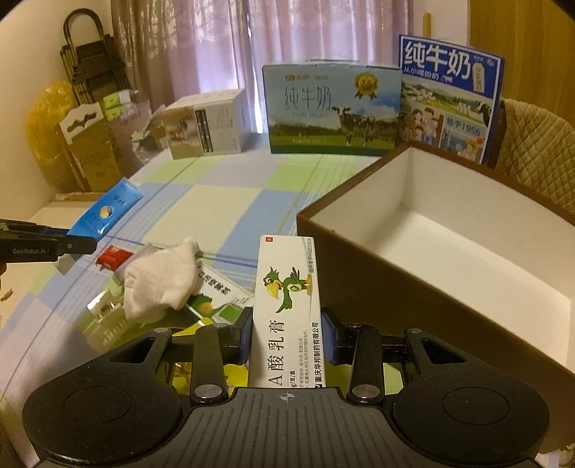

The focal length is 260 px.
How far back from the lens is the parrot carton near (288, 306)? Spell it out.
one hundred thirty-seven millimetres

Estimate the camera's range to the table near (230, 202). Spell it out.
four hundred forty-nine millimetres

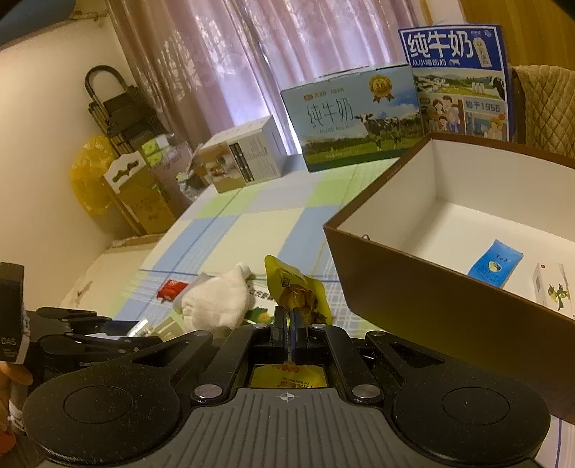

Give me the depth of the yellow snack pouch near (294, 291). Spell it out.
one hundred thirty-six millimetres

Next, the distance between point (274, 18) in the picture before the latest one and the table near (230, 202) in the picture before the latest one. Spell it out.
one thousand two hundred seventy-one millimetres

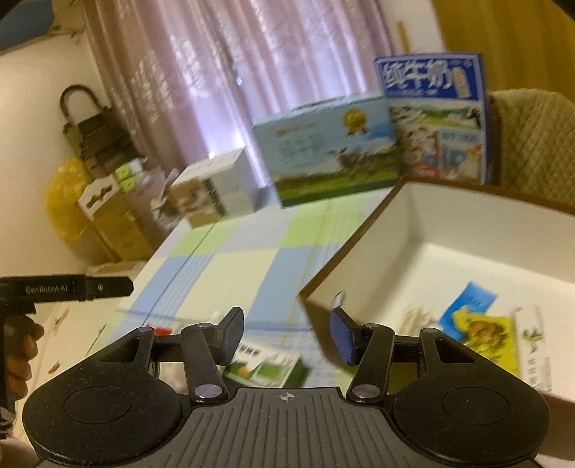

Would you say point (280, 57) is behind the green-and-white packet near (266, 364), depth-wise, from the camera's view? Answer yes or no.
yes

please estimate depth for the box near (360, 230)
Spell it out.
two hundred eighty-three millimetres

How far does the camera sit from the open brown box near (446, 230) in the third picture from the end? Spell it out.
three hundred fifty-six millimetres

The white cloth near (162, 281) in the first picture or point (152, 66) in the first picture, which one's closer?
the white cloth near (162, 281) in the first picture

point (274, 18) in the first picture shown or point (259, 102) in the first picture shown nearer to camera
point (274, 18) in the first picture shown

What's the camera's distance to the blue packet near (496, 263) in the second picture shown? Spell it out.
two hundred forty-seven millimetres

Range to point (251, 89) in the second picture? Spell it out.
one thousand four hundred six millimetres

